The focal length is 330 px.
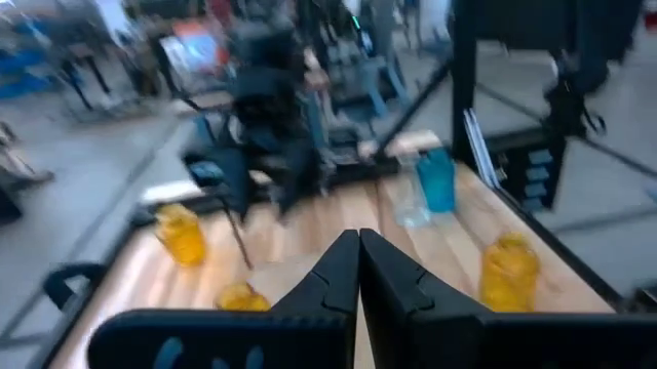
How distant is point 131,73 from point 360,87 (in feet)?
15.50

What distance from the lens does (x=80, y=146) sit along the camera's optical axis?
4237mm

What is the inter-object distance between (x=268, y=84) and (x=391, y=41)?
180.0 cm

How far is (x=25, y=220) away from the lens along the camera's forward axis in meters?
2.78

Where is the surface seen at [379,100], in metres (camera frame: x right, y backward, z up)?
(0.303, -2.075, 0.541)

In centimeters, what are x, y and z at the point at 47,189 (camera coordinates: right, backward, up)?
(-280.7, -326.1, -1.7)

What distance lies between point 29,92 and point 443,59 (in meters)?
6.83

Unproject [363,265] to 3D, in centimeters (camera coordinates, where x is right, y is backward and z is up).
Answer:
(0.9, -8.6, -2.0)

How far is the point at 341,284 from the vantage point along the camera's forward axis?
6.7 cm

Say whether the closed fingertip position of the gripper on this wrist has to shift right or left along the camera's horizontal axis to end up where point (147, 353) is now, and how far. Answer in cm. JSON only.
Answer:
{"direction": "left", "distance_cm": 3.0}

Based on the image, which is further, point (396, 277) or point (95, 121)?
point (95, 121)

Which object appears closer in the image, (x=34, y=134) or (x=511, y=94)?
(x=511, y=94)

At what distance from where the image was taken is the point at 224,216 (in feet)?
2.31

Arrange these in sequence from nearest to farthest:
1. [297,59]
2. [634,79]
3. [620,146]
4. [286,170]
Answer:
[286,170], [297,59], [620,146], [634,79]

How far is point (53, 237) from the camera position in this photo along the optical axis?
2.47m

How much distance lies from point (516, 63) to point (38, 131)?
6.87m

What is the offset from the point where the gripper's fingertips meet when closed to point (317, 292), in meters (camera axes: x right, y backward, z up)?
(-0.013, 0.046, -0.001)

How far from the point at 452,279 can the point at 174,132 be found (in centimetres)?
425.4

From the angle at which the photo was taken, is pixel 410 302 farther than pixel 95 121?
No

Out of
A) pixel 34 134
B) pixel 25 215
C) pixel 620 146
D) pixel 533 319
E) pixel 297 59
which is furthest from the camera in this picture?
pixel 34 134

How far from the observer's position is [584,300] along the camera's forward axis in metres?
0.40

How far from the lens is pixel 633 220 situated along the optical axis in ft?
5.56

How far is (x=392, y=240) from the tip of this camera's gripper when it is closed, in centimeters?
46.0

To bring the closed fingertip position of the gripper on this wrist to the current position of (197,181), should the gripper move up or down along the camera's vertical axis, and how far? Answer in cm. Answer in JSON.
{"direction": "up", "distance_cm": 2.5}

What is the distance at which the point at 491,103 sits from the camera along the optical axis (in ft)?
10.31

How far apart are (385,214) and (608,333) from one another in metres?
0.59

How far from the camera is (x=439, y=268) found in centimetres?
48.8
